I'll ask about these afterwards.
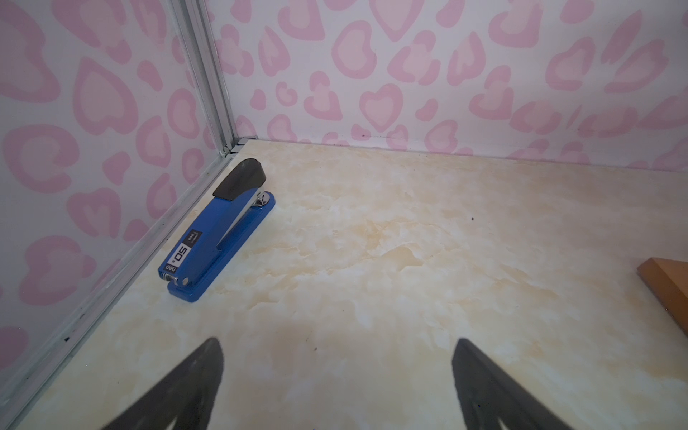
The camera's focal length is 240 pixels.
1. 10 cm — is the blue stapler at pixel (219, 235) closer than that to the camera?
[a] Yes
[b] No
b
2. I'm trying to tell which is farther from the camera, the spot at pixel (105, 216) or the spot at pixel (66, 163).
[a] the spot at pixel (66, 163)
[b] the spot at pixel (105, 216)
b
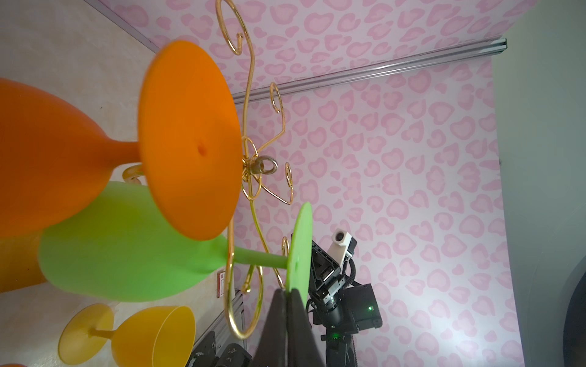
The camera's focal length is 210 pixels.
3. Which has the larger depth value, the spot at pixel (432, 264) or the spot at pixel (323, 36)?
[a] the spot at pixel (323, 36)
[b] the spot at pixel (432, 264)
b
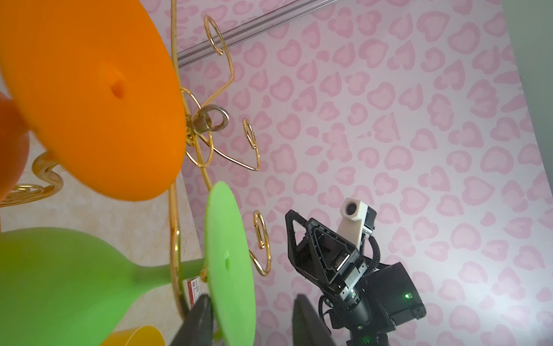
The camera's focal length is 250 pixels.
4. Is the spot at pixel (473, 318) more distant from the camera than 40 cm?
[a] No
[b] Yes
b
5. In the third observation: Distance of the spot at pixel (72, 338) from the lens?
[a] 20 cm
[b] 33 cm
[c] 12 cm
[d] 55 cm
c
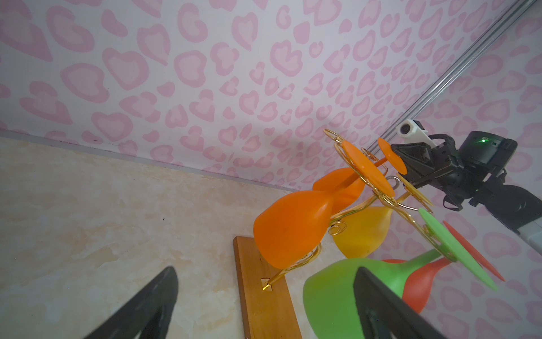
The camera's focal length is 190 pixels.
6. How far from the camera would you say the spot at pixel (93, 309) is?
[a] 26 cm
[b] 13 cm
a
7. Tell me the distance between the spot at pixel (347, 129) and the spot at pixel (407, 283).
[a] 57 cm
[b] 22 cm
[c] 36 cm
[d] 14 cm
a
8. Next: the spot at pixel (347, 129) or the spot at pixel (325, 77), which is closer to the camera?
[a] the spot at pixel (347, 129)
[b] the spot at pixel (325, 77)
b
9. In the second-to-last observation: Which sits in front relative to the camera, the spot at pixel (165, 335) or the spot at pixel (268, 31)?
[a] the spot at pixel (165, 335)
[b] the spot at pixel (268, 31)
a
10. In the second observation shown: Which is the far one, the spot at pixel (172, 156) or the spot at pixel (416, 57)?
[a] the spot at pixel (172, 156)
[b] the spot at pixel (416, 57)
b
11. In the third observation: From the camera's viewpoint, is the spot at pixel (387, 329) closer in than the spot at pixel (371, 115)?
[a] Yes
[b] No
a
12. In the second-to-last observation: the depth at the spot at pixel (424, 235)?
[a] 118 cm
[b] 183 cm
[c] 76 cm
c
